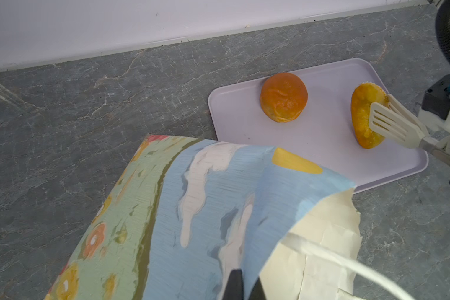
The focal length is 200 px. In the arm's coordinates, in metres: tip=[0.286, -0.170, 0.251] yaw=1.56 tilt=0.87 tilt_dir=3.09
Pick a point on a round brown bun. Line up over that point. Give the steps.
Round brown bun: pixel (283, 96)
Where the gripper would land: (229, 267)
Offset right in the picture ~ 0.096 m
Offset up in the picture ~ 0.269 m
Picture right, in the arm's axes = (cos(yaw), sin(yaw)) = (cos(1.56), sin(1.56)) = (0.011, 1.000)
Picture up, in the arm's axes = (-sin(yaw), cos(yaw)) = (-1.000, 0.011)
Move = offset right * picture right + offset up * picture up = 0.096 * (0.011, 1.000) + 0.269 * (-1.000, 0.011) = (-0.268, 0.099) m
New position = tip + move = (0.286, -0.170) + (-0.268, 0.099) = (0.018, -0.071) m
Distance to move = sqrt((-0.268)**2 + 0.099**2) = 0.286 m
Lined up to begin with (within 0.02 m)? 0.286 >= 0.02, so no
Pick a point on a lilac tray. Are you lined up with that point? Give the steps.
Lilac tray: pixel (305, 147)
Where the gripper would land: (229, 267)
Offset right in the picture ~ 0.145 m
Offset up in the picture ~ 0.197 m
Picture right, in the arm's axes = (cos(yaw), sin(yaw)) = (cos(1.56), sin(1.56)) = (0.011, 1.000)
Picture up, in the arm's axes = (-sin(yaw), cos(yaw)) = (-1.000, 0.011)
Move = offset right * picture right + offset up * picture up = 0.145 * (0.011, 1.000) + 0.197 * (-1.000, 0.011) = (-0.195, 0.147) m
New position = tip + move = (0.286, -0.170) + (-0.195, 0.147) = (0.091, -0.023) m
Distance to move = sqrt((-0.195)**2 + 0.147**2) = 0.244 m
Lined up (within 0.02 m)? 0.244 >= 0.02, so no
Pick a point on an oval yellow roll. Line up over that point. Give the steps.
Oval yellow roll: pixel (362, 116)
Where the gripper would land: (229, 267)
Offset right in the picture ~ 0.233 m
Offset up in the picture ~ 0.227 m
Picture right, in the arm's axes = (cos(yaw), sin(yaw)) = (cos(1.56), sin(1.56)) = (0.011, 1.000)
Picture up, in the arm's axes = (-sin(yaw), cos(yaw)) = (-1.000, 0.011)
Move = offset right * picture right + offset up * picture up = 0.233 * (0.011, 1.000) + 0.227 * (-1.000, 0.011) = (-0.224, 0.235) m
New position = tip + move = (0.286, -0.170) + (-0.224, 0.235) = (0.062, 0.065) m
Distance to move = sqrt((-0.224)**2 + 0.235**2) = 0.325 m
Lined up to begin with (within 0.02 m)? 0.325 >= 0.02, so no
